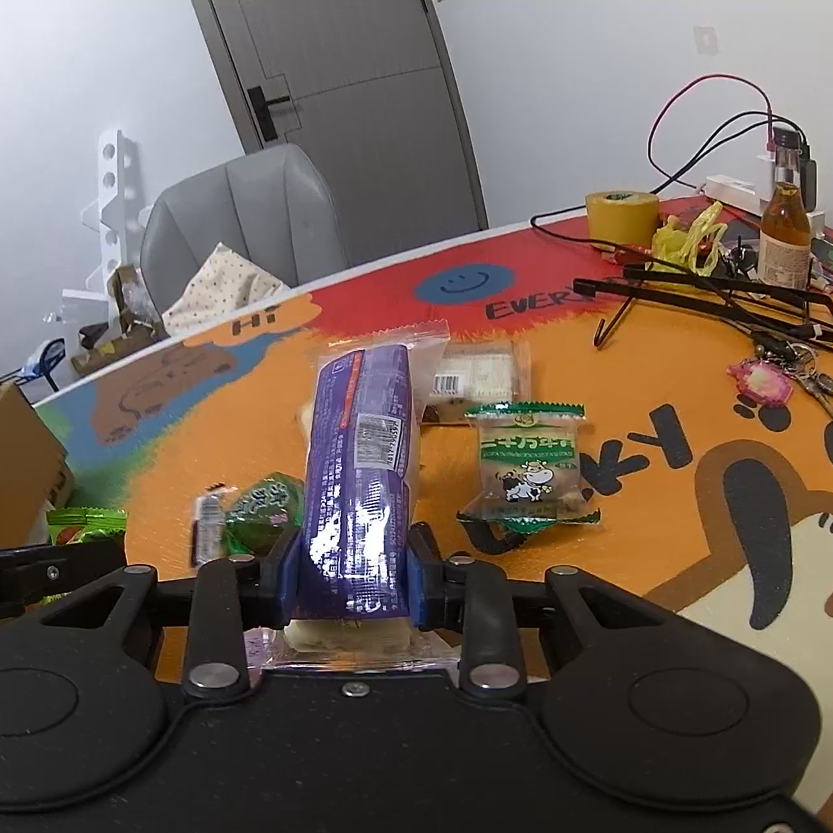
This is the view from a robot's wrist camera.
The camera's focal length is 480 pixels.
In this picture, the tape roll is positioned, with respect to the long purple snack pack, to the right.
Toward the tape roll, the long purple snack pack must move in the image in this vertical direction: up.
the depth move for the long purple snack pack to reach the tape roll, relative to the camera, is farther
